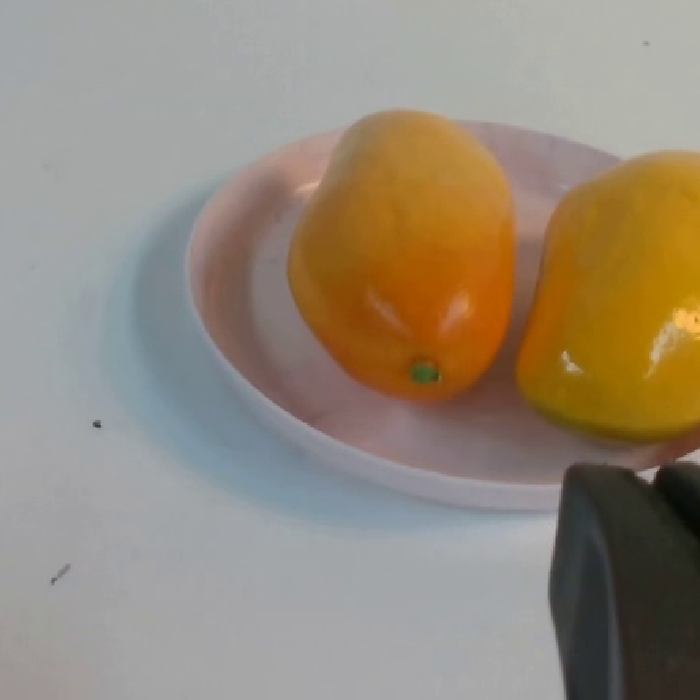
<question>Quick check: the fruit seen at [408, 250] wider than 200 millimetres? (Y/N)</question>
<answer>N</answer>
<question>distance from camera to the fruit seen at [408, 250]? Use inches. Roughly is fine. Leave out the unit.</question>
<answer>10</answer>
